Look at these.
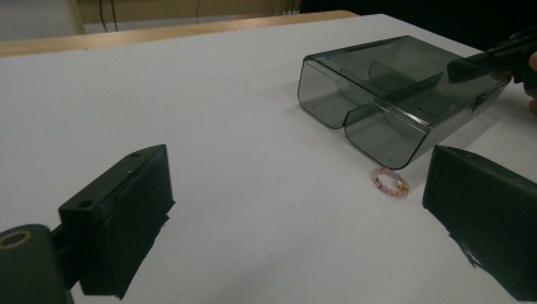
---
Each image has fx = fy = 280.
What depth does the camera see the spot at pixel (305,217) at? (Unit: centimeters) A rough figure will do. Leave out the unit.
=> 18
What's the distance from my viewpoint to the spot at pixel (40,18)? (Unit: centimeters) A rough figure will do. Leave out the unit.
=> 188
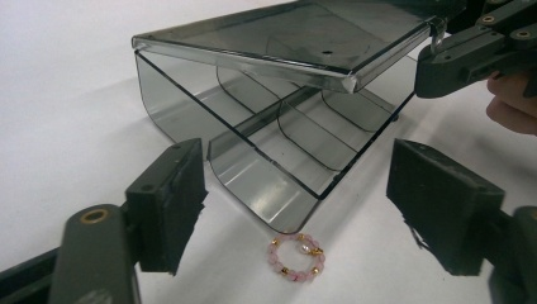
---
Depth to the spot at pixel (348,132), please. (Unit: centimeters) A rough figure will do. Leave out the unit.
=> 21
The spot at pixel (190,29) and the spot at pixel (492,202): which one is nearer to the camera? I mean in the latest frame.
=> spot at pixel (492,202)
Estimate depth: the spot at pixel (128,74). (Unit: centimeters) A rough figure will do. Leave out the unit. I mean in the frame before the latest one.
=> 28
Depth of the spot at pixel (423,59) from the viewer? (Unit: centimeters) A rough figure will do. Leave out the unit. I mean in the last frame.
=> 14
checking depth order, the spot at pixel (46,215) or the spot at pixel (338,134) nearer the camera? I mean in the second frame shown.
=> spot at pixel (46,215)
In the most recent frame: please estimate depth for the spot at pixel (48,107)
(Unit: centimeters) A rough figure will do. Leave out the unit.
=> 16
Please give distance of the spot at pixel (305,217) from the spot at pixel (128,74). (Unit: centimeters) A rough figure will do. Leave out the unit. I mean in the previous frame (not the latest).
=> 23
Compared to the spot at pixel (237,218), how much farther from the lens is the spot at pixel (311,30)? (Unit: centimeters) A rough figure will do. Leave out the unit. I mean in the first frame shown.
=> 30
